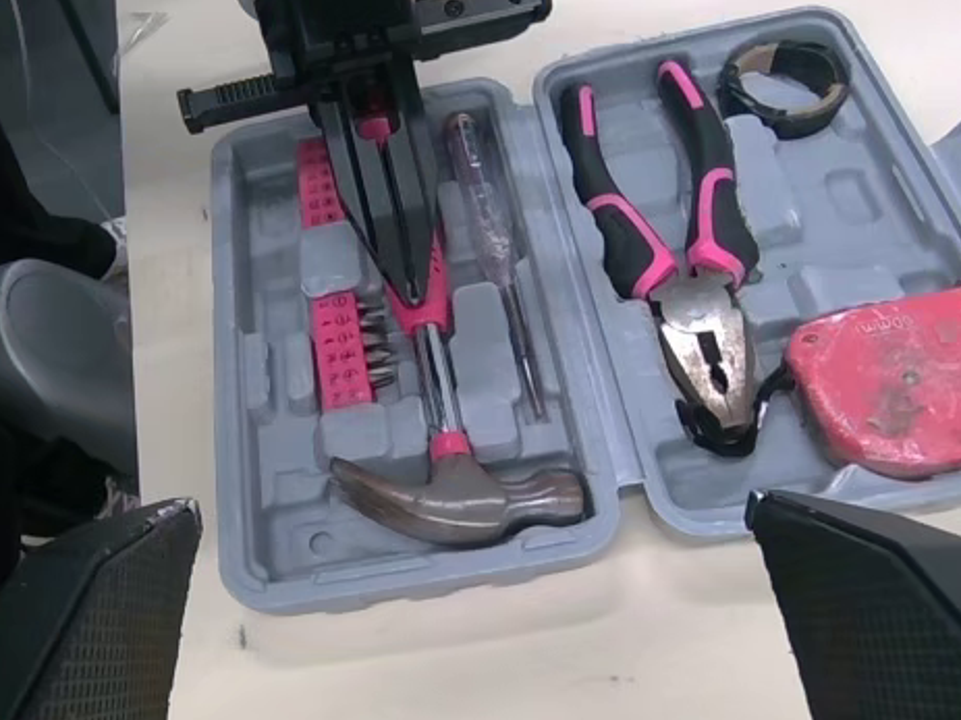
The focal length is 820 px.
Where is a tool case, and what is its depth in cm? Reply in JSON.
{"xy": [864, 214], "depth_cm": 27.1}
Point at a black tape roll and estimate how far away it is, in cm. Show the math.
Pixel: (814, 67)
Edge pixels: (719, 90), (847, 90)
Span in the image = 847 - 719 = 128 px
Actual span ≈ 4.4 cm
Depth = focal length × actual span / span in the image = 820 × 4.4 / 128 = 28.2 cm
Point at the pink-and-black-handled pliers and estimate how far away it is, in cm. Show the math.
Pixel: (704, 328)
Edge pixels: (609, 274), (751, 237)
Span in the image = √((751 - 609)² + (274 - 237)²) = 147 px
Actual span ≈ 4.7 cm
Depth = focal length × actual span / span in the image = 820 × 4.7 / 147 = 26.2 cm
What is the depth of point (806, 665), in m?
0.088
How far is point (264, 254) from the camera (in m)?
0.305
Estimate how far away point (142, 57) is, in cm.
38.5
